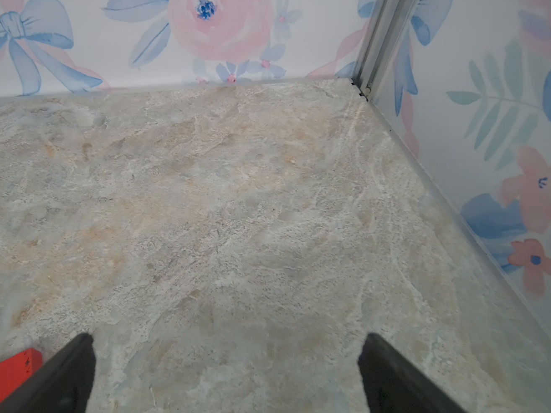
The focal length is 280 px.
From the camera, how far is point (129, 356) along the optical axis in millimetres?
192

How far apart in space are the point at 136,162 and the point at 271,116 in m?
0.181

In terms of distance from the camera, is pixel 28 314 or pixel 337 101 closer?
pixel 28 314

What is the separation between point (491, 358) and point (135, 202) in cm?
31.2

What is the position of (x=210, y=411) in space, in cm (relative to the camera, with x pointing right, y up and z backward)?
(-4.4, -12.3, -18.5)

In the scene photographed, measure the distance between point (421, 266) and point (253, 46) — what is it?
33.9 cm

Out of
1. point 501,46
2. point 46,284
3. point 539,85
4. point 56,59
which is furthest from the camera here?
point 56,59

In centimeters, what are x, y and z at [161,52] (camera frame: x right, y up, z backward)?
(-16.6, 20.9, -37.6)

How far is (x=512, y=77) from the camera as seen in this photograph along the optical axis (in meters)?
0.294

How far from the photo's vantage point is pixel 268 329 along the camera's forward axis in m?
0.220

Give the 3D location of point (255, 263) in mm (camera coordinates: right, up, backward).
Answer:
(-20, -46, -248)

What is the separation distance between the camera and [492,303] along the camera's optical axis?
0.863ft

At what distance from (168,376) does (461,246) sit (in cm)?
27.2

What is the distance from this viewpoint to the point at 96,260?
0.740ft

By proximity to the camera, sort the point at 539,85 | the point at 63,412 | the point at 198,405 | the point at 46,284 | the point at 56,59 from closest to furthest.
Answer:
the point at 63,412 < the point at 198,405 < the point at 46,284 < the point at 539,85 < the point at 56,59

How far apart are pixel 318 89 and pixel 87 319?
388 millimetres

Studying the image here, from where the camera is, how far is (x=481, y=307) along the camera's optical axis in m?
0.260

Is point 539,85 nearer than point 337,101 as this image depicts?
Yes

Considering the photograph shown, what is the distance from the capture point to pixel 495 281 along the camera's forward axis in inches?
10.86

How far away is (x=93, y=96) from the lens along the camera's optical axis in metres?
0.351

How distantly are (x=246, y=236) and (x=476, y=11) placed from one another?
1.047ft

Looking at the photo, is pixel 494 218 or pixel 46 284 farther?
pixel 494 218

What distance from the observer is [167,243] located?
0.245 m
